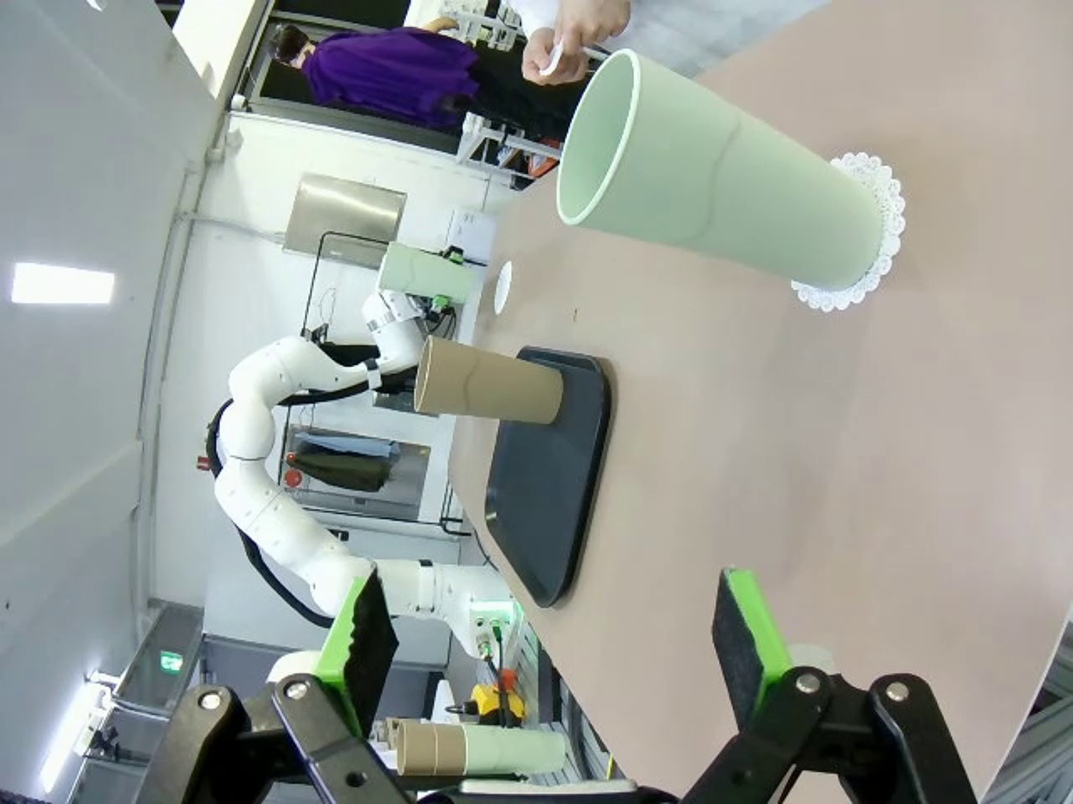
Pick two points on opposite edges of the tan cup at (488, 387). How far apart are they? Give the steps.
Actual span ≈ 6.8 cm
Edge pixels: (483, 415), (495, 354)
Span in pixels = √((495 - 483)² + (415 - 354)²) = 62 px
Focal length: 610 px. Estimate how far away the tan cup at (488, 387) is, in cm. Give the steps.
Distance = focal length · actual span / span in pixels = 610 · 6.8 / 62 = 66.9 cm
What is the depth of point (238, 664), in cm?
408.6
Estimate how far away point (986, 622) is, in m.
0.19
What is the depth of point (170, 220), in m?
3.46
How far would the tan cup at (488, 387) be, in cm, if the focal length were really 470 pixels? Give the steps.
Distance = focal length · actual span / span in pixels = 470 · 6.8 / 62 = 51.5 cm
